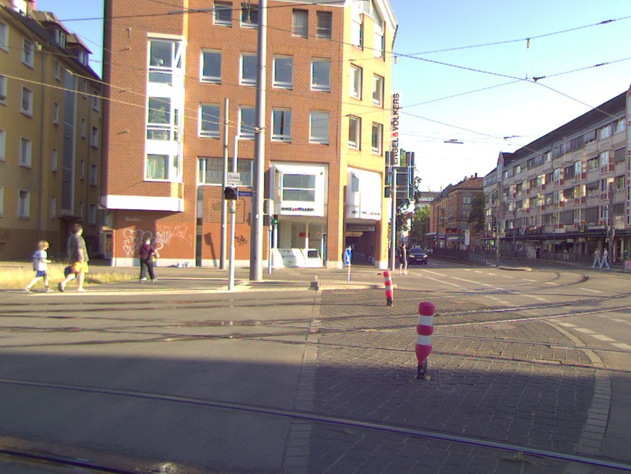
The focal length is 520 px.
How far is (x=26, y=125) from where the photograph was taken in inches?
1509

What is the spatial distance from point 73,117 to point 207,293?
36633 mm

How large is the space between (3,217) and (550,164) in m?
65.6

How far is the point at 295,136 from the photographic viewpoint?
3342cm

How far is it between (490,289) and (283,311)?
802 cm

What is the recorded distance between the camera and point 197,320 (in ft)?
30.4

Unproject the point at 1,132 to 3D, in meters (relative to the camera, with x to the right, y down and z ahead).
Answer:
(-19.29, -6.26, 35.53)

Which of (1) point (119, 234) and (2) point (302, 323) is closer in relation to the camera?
(2) point (302, 323)

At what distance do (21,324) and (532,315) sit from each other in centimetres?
905

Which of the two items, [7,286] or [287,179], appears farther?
[287,179]

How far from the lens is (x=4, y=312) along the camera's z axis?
10329mm

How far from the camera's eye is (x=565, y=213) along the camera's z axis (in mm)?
66548

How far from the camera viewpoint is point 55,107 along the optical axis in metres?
41.8

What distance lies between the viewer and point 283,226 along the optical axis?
123 feet

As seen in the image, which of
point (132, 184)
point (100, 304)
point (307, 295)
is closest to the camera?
point (100, 304)

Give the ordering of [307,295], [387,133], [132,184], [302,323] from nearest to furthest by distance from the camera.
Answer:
[302,323], [307,295], [132,184], [387,133]

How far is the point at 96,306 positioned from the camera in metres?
11.1

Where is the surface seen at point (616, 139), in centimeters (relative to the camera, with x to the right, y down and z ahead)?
(3328, -1047, 5347)

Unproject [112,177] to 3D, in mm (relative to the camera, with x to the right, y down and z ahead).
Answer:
(-11578, -3317, 32148)

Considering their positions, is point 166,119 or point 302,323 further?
point 166,119

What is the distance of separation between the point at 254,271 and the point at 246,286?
561 cm

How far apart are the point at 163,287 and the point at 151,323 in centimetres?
614

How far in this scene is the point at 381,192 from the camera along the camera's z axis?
109ft
